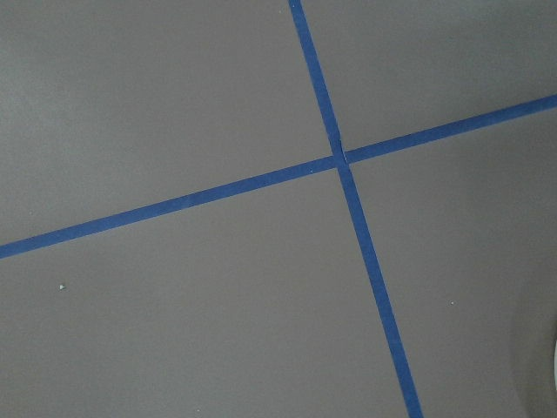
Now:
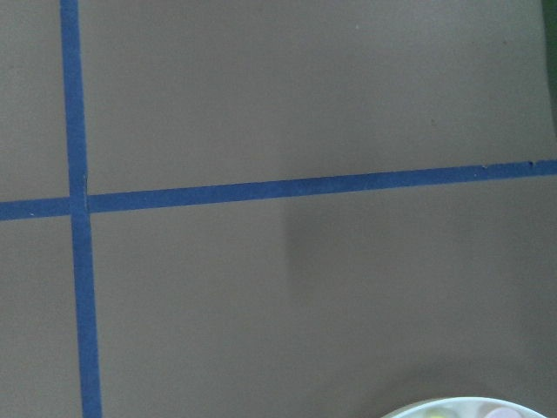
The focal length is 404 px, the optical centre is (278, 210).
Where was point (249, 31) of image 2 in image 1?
[430, 17]
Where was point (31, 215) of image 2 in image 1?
[311, 172]
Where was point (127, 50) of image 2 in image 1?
[349, 49]
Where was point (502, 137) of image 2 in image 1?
out of view
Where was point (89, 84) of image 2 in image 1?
[329, 77]
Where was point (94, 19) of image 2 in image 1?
[323, 33]
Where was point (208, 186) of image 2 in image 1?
[426, 130]
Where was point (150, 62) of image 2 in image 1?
[366, 53]
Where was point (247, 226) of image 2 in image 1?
[460, 153]
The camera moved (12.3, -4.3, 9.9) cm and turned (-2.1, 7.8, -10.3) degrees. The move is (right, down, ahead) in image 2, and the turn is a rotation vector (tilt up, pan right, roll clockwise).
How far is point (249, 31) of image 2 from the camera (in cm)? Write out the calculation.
In image 1: (430, 17)
Lens distortion: small
Corrected for the turn = (430, 17) rotated by (2.1, -7.8, 10.3) degrees = (404, 33)
Disparity in x = 404 − 249 = 155 px
Pixels from centre = 404 − 278 = 126 px
Depth = (focal length × move right − pixels from centre × move ahead) / disparity = (404 × 12.3 − 126 × 9.9) / 155 = (4969.2 − 1247.4) / 155 = 3721.8 / 155 = 24.0 cm
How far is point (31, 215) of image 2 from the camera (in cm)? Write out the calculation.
In image 1: (311, 172)
Lens distortion: small
Corrected for the turn = (311, 172) rotated by (2.1, -7.8, 10.3) degrees = (264, 159)
Disparity in x = 264 − 31 = 233 px
Pixels from centre = 264 − 278 = -14 px
Depth = (focal length × move right − pixels from centre × move ahead) / disparity = (404 × 12.3 − (-14) × 9.9) / 233 = (4969.2 − (-138.6)) / 233 = 5107.8 / 233 = 21.9 cm
